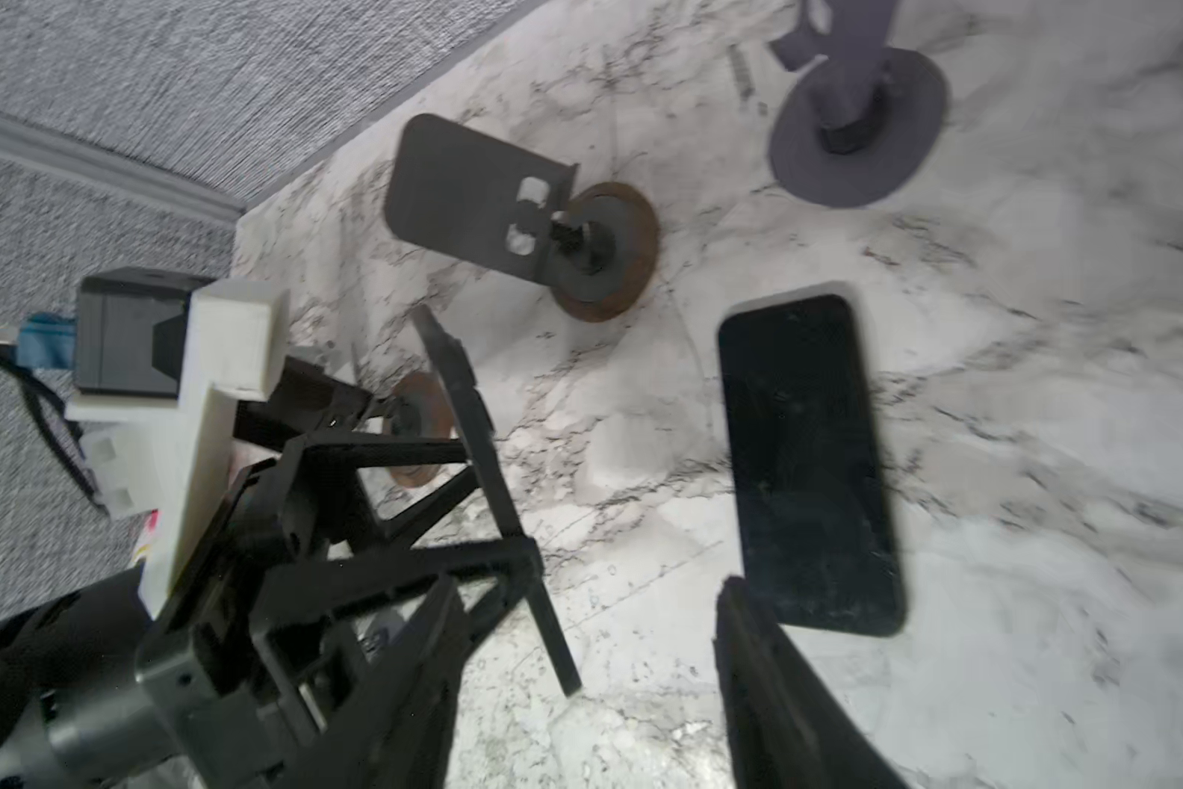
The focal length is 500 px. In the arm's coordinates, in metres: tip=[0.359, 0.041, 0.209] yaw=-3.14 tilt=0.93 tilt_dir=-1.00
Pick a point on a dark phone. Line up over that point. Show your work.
Dark phone: pixel (817, 538)
Where the gripper would land: (806, 524)
Error right in the image ≈ 0.004 m
Error up in the image ≈ -0.005 m
Image right, in the arm's axes = (cos(yaw), sin(yaw)) = (cos(-3.14), sin(-3.14)) = (-1.000, -0.002)
Image up, in the arm's axes = (-sin(yaw), cos(yaw)) = (0.002, -1.000)
Move = error right × image right + error up × image up = 0.004 × (-1.000, -0.002) + (-0.005) × (0.002, -1.000) = (-0.004, 0.005) m
Target = tip + move = (0.359, 0.041) + (-0.004, 0.005) = (0.355, 0.046) m
Distance to move = √((-0.004)² + 0.005²) = 0.006 m
Lined up to begin with (within 0.02 m)? 0.006 < 0.02, so yes
